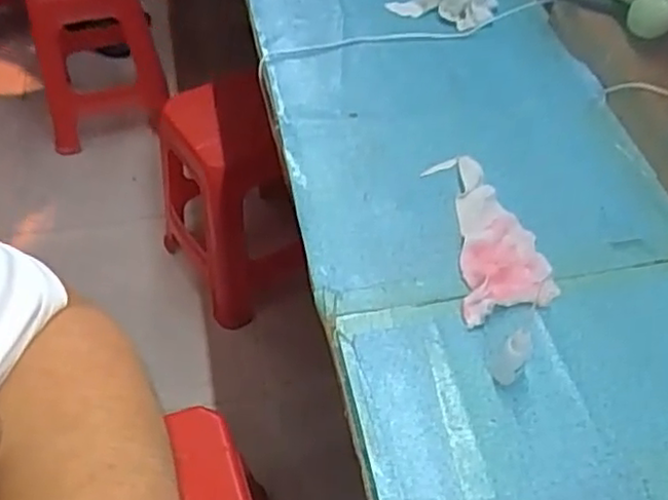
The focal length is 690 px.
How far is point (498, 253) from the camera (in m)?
0.754
